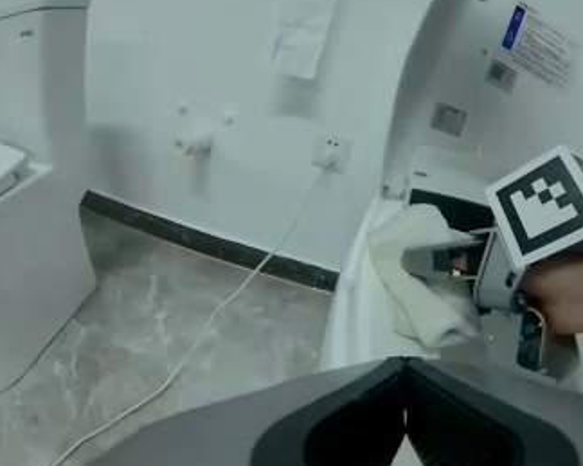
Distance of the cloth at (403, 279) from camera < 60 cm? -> Yes.
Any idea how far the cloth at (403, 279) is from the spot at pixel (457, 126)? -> Somewhere around 25.0 cm.
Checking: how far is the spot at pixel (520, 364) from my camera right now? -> Roughly 13.6 cm.
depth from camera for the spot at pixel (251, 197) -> The depth is 78.3 cm.
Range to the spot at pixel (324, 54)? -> Close to 53.3 cm.
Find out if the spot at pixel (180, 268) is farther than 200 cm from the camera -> No.
